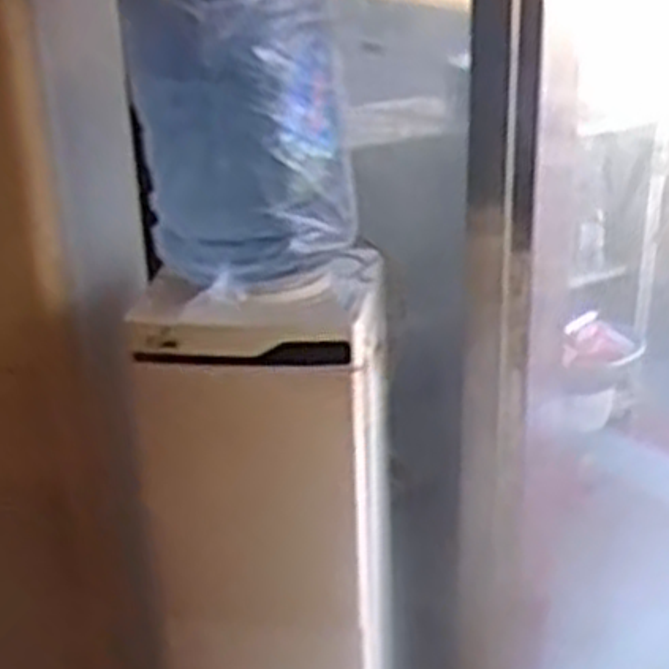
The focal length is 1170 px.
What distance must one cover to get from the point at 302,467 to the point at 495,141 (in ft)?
1.724

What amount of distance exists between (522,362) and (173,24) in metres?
0.638

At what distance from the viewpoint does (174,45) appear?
154.0 cm

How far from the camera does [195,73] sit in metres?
1.535

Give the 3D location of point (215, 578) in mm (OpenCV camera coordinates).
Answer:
(-176, 361, 1723)

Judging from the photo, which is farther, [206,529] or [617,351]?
[617,351]

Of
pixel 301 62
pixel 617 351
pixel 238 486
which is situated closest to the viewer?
pixel 301 62

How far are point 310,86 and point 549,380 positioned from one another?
0.512 meters

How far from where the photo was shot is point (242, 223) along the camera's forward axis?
1.579 m

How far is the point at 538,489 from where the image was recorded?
1.758m

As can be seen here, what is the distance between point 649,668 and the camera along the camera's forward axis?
242.4 centimetres

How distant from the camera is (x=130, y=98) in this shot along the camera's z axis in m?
1.731

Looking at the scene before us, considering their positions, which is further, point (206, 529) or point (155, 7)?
point (206, 529)

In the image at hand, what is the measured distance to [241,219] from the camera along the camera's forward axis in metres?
1.580

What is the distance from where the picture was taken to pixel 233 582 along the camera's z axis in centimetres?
171.8

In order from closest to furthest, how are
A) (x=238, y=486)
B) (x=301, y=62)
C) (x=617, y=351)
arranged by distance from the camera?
(x=301, y=62) → (x=238, y=486) → (x=617, y=351)

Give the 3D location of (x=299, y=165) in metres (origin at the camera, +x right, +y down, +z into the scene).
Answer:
(-0.044, -0.219, 1.552)

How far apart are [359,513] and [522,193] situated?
1.612 feet

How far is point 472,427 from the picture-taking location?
6.046 feet

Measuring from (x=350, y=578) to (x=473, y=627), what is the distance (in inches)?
15.12

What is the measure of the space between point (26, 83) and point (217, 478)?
635 millimetres

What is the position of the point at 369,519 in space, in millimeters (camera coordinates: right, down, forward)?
(50, 266, 1669)
